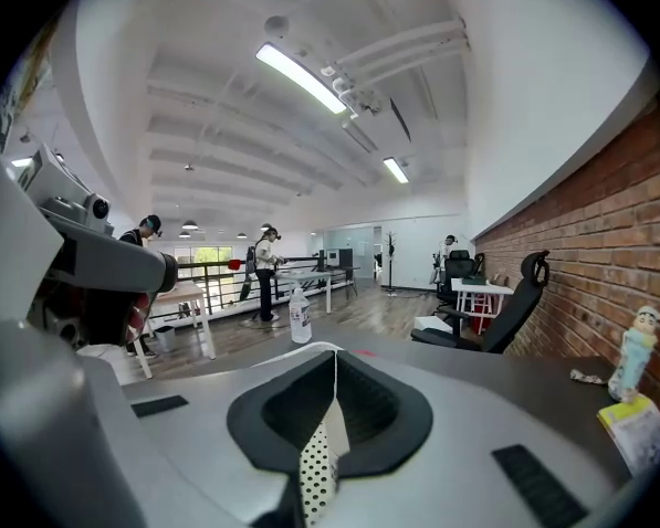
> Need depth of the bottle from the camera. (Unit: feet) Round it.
2
